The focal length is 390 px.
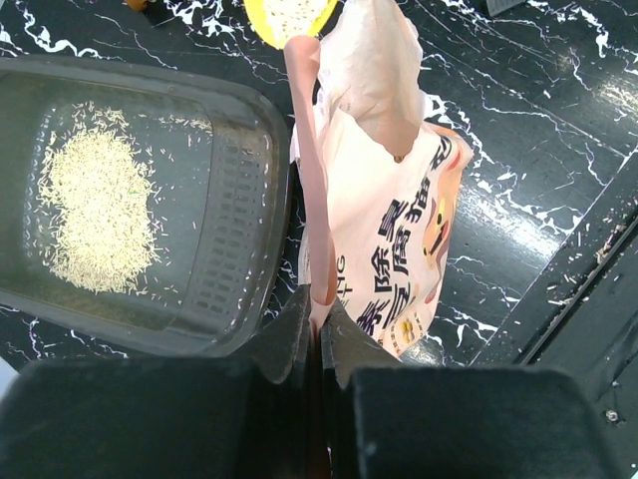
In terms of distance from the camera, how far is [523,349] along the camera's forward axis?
37.1 cm

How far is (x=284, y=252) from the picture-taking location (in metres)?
0.415

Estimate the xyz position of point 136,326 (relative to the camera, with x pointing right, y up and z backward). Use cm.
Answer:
(-17.1, -7.8, -35.9)

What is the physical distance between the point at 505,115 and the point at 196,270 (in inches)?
12.72

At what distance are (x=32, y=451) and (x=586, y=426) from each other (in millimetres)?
43

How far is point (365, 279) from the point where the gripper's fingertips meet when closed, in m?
0.040

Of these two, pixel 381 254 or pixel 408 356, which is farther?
pixel 408 356

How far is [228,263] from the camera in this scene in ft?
1.117

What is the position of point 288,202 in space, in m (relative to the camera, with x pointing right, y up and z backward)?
(-0.028, 0.036, -0.341)

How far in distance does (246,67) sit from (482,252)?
1.029ft

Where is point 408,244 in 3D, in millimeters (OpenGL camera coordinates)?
(49, -1, -219)

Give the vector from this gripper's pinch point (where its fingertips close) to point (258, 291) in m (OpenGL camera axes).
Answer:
(-0.052, -0.023, -0.190)

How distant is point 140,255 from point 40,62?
8.09 inches

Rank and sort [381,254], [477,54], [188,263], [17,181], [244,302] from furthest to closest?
[17,181] > [188,263] > [477,54] > [244,302] > [381,254]

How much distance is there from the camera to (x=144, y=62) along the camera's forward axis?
1.469 ft

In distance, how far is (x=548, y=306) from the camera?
36.6 cm

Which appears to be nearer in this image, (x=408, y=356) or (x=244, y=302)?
(x=244, y=302)

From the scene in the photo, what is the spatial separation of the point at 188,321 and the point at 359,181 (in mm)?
256

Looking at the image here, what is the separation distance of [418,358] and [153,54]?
44.7 centimetres

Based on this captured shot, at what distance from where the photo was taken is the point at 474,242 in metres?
0.374

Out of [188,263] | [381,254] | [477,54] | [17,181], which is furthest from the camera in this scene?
[17,181]

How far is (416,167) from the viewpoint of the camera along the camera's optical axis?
0.625ft

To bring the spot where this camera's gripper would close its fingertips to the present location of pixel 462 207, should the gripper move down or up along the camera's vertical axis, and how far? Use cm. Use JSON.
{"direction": "up", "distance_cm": 5.4}

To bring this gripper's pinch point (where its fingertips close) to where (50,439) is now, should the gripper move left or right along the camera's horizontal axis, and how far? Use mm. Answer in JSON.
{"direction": "left", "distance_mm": 19}

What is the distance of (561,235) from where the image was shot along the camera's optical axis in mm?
358

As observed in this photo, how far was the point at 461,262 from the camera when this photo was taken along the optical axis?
0.377 metres

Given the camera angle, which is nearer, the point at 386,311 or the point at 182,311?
the point at 386,311
